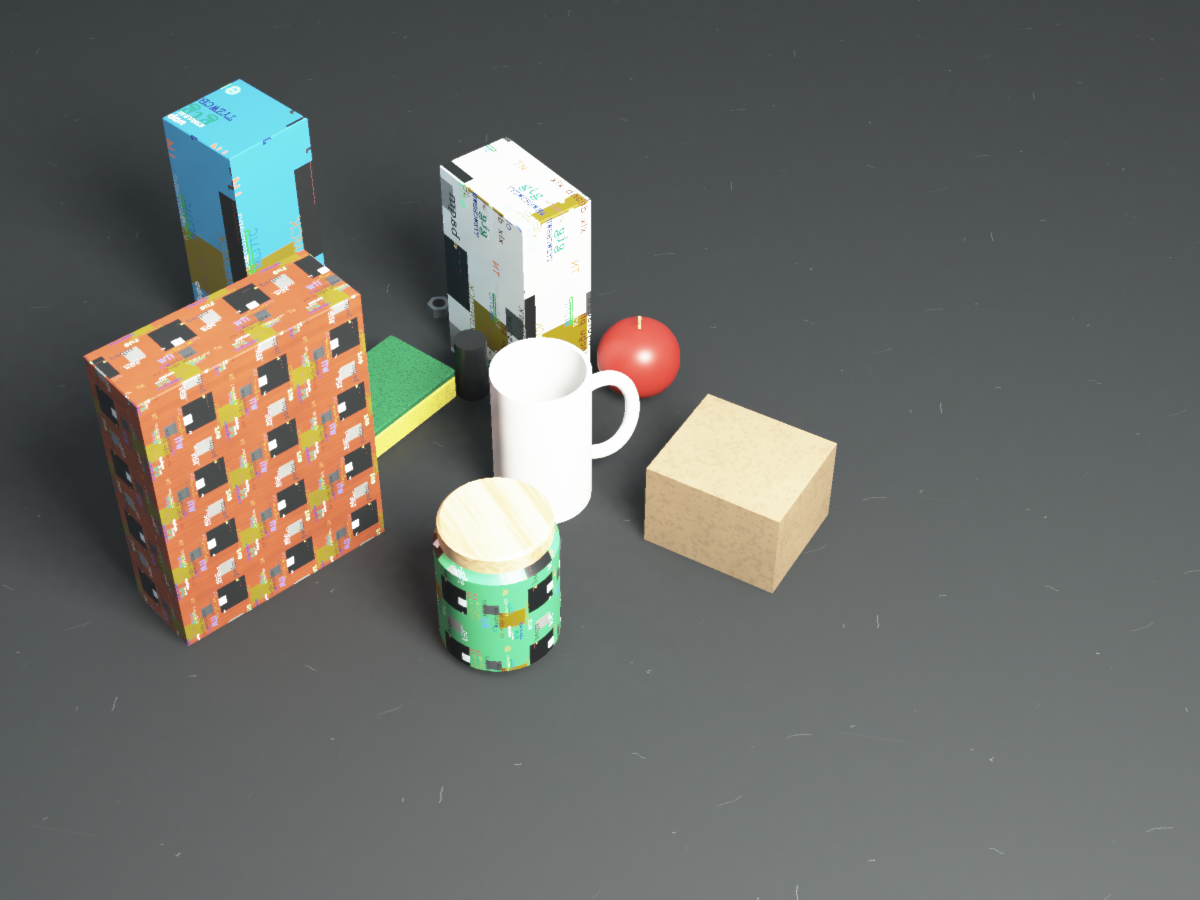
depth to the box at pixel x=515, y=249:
1.31 m
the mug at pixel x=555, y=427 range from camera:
1.26 m
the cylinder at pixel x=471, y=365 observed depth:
1.39 m
